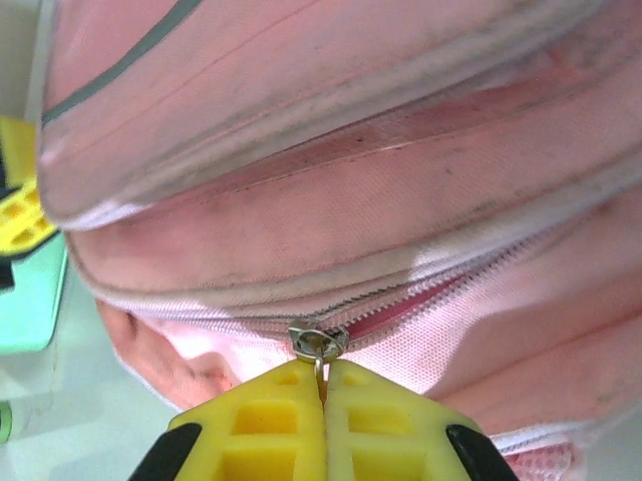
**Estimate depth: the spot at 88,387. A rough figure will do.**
37 cm

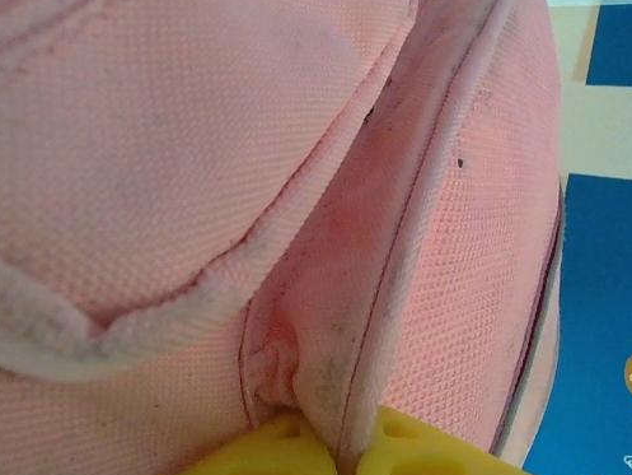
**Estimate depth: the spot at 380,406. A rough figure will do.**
8 cm

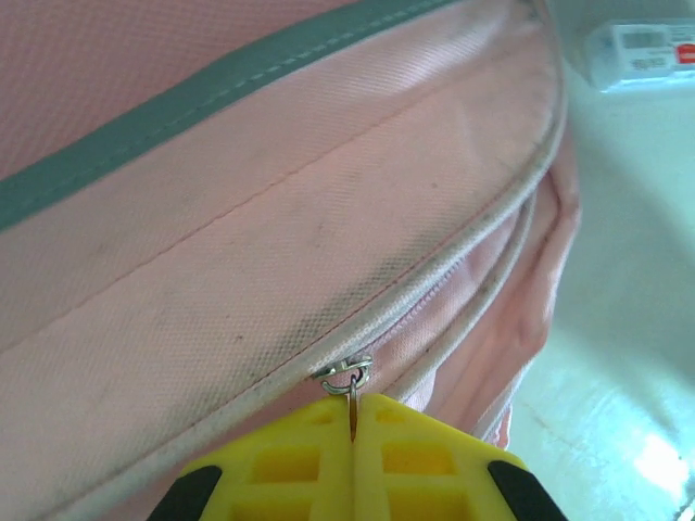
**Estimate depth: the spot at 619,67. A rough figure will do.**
27 cm

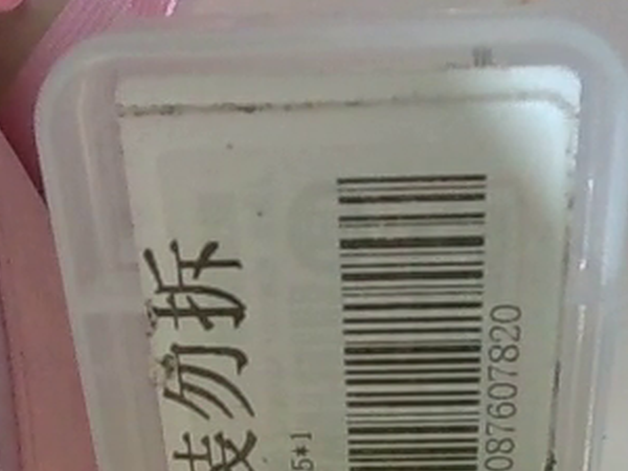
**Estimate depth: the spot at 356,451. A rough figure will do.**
7 cm

